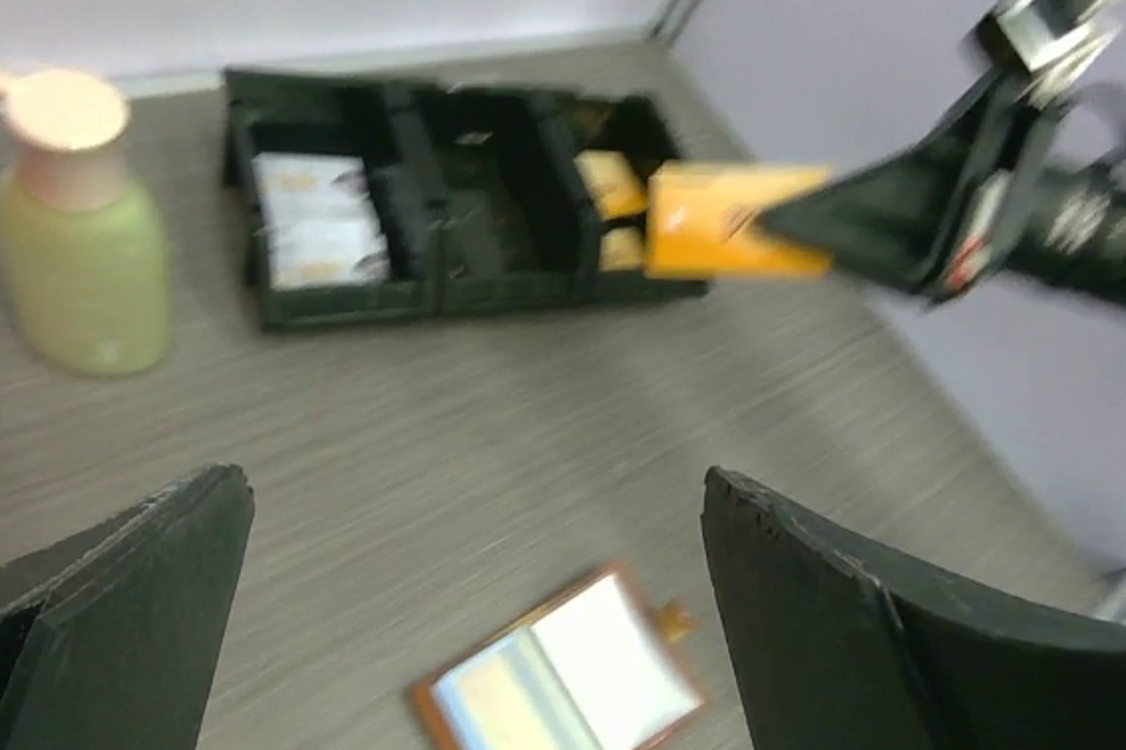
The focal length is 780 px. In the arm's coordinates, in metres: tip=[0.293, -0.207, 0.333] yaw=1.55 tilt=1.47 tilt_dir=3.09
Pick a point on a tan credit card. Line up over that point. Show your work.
Tan credit card: at (703, 203)
Going straight down, the gripper lands at: (285, 745)
Error right in the image ≈ 0.150 m
Error up in the image ≈ 0.223 m
Image right, in the arm's axes = (cos(yaw), sin(yaw)) = (cos(1.55), sin(1.55)) = (0.021, 1.000)
Image up, in the arm's axes = (-sin(yaw), cos(yaw)) = (-1.000, 0.021)
Move = error right * image right + error up * image up = 0.150 * (0.021, 1.000) + 0.223 * (-1.000, 0.021) = (-0.220, 0.155) m
Goal = tip + move = (0.293, -0.207) + (-0.220, 0.155) = (0.073, -0.052) m
Length of the move = sqrt((-0.220)^2 + 0.155^2) = 0.269 m
Lined up already (within 0.02 m)? 0.269 >= 0.02, so no
